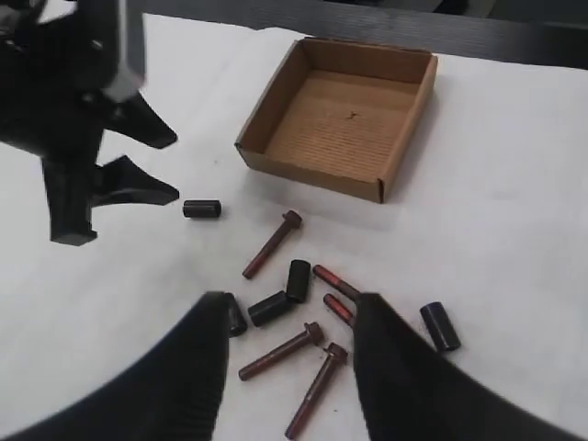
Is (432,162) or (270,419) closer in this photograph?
(270,419)

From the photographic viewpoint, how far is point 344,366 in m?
0.348

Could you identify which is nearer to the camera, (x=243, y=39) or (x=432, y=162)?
(x=432, y=162)

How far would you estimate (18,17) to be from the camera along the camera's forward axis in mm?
256

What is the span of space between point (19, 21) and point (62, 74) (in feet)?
0.134

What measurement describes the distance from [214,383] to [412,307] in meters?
0.286

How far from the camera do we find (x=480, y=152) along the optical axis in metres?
0.416

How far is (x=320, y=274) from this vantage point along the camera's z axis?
0.383m

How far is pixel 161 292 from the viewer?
1.380ft

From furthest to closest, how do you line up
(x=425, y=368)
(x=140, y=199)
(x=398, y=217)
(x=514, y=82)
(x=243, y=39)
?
(x=243, y=39) > (x=514, y=82) > (x=398, y=217) > (x=140, y=199) > (x=425, y=368)

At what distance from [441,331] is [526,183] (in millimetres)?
156

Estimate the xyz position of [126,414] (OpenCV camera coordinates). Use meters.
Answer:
(-0.024, 0.030, 0.064)

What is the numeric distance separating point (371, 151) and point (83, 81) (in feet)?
0.898

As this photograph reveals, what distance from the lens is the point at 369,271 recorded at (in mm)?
383

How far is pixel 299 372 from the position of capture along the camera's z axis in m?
0.354

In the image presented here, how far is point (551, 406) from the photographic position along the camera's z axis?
30.3cm

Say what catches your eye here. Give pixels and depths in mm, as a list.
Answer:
- cardboard box [308,172]: 415 mm

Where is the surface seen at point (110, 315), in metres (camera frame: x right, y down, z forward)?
(-0.172, 0.107, 0.420)
